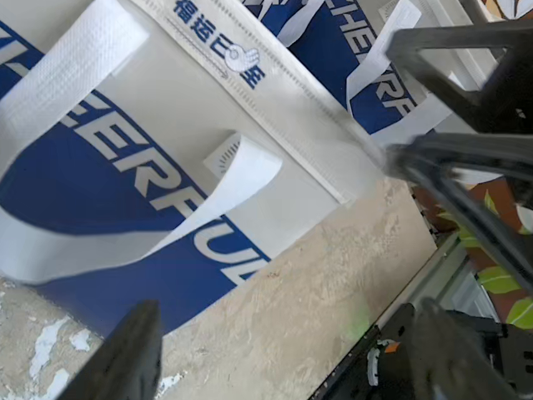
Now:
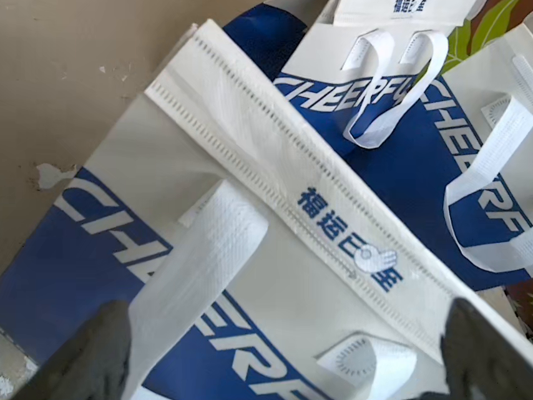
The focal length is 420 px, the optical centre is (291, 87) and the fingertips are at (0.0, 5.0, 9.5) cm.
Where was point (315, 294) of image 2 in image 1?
[196, 100]
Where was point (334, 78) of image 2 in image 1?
out of view
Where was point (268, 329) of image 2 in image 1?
[164, 142]
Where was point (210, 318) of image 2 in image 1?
[107, 138]
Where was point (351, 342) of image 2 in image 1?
[229, 145]
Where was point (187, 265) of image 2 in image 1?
[66, 61]
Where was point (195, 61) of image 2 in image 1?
out of view
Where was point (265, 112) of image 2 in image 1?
out of view
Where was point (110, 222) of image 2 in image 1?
[5, 55]
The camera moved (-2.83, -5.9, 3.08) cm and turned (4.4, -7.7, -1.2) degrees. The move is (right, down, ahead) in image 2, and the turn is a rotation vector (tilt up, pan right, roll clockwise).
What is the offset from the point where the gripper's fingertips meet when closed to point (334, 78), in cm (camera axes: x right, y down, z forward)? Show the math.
Match in image 1: out of view, so can't triangulate
Depth by eye ≈ 32.0 cm
Right of the camera = (x - centre x) · depth / focal length = (334 - 291) · 32.0 / 420 = 3.3 cm
Down from the camera = (y - centre y) · depth / focal length = (78 - 87) · 32.0 / 420 = -0.7 cm
From the fingertips = (right, down, depth) - fingertips = (3.3, -0.7, 32.0) - (0.0, 5.0, 9.5) = (3.3, -5.7, 22.5) cm
Between the fingers? no
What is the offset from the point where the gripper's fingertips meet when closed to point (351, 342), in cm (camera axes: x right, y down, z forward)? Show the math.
Match in image 1: (229, 145)
Lens distortion: small
Without the rotation = (229, 145) rotated by (-4.4, 7.7, 1.2) degrees = (284, 177)
Parallax in y = 177 - 342 = -165 px
Pixels from centre = 177 - 87 = 90 px
Depth = (focal length · move down - pixels from centre · move ahead) / parallax = (420 · (-5.9) - 90 · 3.08) / (-165) = (-2478 - 277.2) / (-165) = -2755.2 / (-165) = 16.7 cm
Right of the camera ≈ 2.4 cm
Down from the camera ≈ 9.5 cm
From the fingertips = (right, down, depth) - fingertips = (2.4, 9.5, 16.7) - (0.0, 5.0, 9.5) = (2.4, 4.5, 7.2) cm
Between the fingers? no
